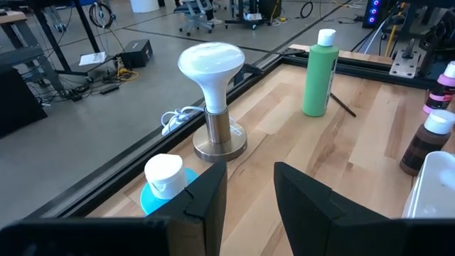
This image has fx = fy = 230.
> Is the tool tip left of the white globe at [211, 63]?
no
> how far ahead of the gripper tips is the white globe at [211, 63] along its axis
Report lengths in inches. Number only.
8.6
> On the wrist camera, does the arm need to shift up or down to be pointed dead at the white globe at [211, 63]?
up
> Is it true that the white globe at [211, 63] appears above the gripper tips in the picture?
yes
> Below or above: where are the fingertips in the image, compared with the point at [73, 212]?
above
